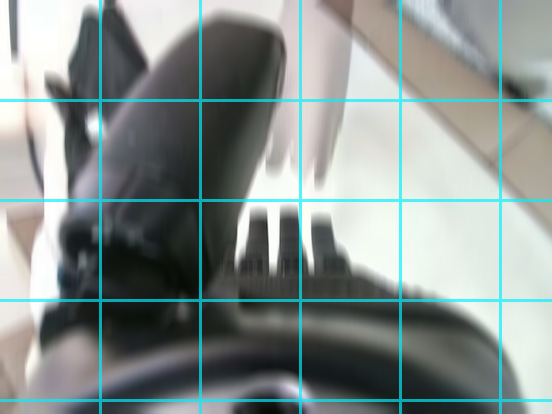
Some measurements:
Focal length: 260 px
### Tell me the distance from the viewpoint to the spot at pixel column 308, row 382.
4.9 centimeters

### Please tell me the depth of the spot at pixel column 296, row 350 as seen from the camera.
5.0 centimeters

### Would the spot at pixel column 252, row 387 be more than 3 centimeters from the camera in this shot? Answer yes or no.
yes

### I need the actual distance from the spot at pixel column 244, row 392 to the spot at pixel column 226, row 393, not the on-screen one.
0.3 centimeters

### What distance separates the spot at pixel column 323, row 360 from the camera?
4.9 centimeters

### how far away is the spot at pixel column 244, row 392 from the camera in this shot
4.7 centimeters

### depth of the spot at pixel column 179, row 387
4.6 centimeters

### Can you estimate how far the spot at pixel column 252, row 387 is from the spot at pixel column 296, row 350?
1.0 centimeters

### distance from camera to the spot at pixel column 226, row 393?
4.7 centimeters

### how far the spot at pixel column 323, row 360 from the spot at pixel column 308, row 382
0.5 centimeters

